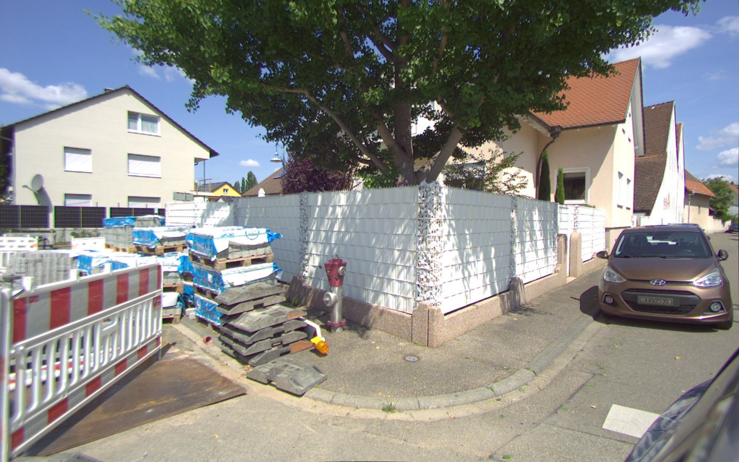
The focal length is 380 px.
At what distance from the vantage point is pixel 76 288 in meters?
2.76

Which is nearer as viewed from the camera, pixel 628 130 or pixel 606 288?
pixel 606 288

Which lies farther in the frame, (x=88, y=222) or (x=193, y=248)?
(x=88, y=222)

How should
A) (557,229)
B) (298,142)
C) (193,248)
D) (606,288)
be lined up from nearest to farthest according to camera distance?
(193,248)
(606,288)
(298,142)
(557,229)

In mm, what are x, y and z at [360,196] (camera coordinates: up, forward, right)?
(440, 5727, -69)

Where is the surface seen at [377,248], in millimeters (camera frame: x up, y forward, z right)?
(-298, 5468, 189)

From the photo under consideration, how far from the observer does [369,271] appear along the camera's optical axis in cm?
560

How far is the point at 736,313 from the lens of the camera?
6.30m

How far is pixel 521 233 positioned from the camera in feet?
23.5

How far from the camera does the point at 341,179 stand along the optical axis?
16.6 metres

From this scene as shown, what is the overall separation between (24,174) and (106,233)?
17541mm

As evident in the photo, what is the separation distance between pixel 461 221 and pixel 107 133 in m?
26.9

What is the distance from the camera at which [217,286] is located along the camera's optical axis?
5128 millimetres

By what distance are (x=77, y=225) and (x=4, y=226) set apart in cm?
286

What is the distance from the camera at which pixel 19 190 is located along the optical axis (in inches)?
859

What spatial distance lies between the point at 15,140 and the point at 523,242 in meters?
27.4

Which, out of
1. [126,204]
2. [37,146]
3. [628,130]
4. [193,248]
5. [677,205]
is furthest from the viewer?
[677,205]

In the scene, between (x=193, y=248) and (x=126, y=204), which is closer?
(x=193, y=248)

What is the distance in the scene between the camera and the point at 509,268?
6737 mm

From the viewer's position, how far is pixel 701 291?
5363mm

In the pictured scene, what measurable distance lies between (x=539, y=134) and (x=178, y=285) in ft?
50.3

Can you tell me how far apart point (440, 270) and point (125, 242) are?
23.9ft

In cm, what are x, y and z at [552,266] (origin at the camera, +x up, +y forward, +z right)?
(-91, 888, 437)
